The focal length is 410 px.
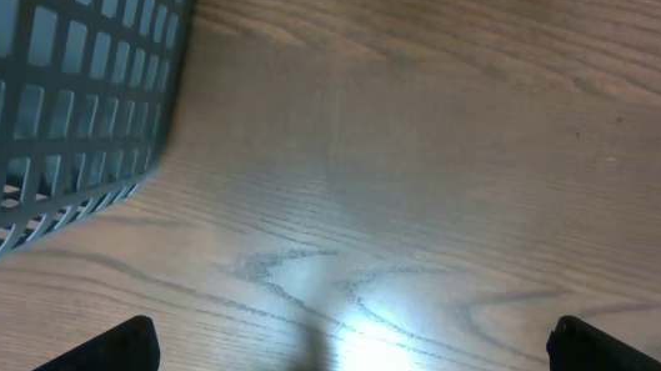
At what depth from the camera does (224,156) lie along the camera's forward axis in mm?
392

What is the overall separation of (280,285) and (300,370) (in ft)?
0.299

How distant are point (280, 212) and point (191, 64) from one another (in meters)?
0.161

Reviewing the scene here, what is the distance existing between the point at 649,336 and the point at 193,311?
1.472 feet

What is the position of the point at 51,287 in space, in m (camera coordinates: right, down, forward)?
(-0.286, 0.106, 0.424)

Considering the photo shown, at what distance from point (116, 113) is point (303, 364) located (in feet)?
0.939

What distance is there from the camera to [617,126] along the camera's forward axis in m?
0.354

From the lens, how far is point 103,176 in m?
0.285

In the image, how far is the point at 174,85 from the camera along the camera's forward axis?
0.375 meters

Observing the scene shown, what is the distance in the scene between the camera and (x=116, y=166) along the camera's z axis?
301 millimetres

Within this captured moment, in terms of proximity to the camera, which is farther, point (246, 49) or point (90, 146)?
point (246, 49)

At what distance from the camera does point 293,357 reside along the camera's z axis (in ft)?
1.332

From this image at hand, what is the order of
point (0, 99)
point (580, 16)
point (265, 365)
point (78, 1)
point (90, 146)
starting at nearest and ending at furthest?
point (0, 99)
point (78, 1)
point (90, 146)
point (580, 16)
point (265, 365)

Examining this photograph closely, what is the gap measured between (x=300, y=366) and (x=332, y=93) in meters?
0.272

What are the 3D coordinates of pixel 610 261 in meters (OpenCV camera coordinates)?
(0.265, 0.072, 0.367)

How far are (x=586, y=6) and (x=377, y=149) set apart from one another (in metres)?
0.220

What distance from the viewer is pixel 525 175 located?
14.42 inches

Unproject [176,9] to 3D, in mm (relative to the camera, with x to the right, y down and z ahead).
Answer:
(-121, -139, 329)

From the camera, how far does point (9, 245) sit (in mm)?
214

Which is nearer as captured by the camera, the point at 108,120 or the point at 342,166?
the point at 108,120

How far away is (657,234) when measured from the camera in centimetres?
36.0

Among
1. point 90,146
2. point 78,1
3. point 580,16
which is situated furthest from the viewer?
point 580,16

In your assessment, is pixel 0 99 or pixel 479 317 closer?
pixel 0 99
